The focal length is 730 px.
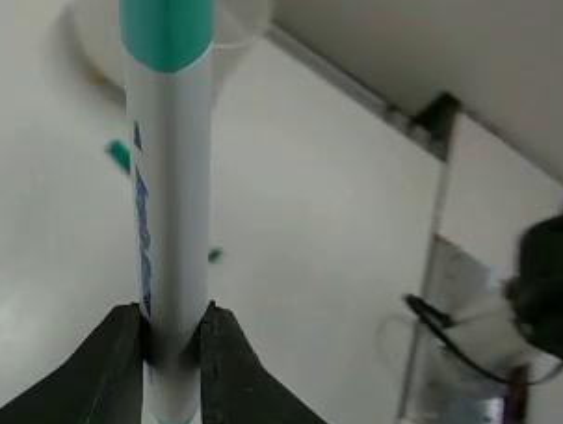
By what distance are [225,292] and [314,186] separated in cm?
15.9

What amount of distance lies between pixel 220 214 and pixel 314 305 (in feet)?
0.350

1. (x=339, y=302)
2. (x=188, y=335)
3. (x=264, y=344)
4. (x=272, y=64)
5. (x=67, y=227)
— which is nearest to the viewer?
(x=188, y=335)

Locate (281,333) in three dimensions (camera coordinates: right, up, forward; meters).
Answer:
(-0.001, -0.094, 0.563)

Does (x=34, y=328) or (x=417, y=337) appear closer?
(x=34, y=328)

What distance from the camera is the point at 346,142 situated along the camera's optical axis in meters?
0.726

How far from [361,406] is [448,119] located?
39.8 centimetres

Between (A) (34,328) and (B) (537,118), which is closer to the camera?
(A) (34,328)

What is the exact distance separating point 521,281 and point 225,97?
0.295 metres

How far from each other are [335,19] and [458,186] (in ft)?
0.742

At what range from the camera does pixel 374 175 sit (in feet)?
2.374

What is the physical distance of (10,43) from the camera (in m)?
0.564

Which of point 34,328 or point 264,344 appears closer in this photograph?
point 34,328

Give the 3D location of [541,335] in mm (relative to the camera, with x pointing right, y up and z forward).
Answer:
(191, -92, 558)

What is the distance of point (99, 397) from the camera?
0.304ft

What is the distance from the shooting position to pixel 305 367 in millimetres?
560

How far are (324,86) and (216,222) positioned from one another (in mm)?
237

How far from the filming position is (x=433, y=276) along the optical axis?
27.09 inches

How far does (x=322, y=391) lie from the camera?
21.91 inches

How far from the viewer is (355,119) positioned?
2.473 ft

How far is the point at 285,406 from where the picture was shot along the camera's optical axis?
9.2 cm

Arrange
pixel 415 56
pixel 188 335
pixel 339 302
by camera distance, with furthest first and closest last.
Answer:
pixel 415 56 → pixel 339 302 → pixel 188 335

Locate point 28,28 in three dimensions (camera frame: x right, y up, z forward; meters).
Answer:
(-0.207, 0.150, 0.581)
